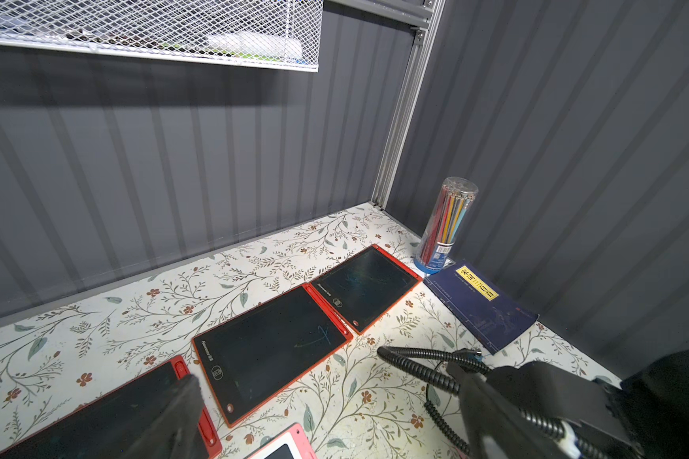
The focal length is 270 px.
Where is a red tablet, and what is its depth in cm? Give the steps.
Location: (259, 351)
Opposite edges: (209, 384), (324, 301)
Span in pixels = sqrt((324 - 209)**2 + (384 - 301)**2) = 142 px
True span ~ 21.9 cm
Depth = focal length * true span / span in pixels = 270 * 21.9 / 142 = 41.6 cm
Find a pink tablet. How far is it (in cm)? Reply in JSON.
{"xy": [285, 455], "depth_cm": 32.0}
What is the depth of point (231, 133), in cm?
49.2
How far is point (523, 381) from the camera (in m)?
0.19
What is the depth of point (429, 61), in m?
0.65
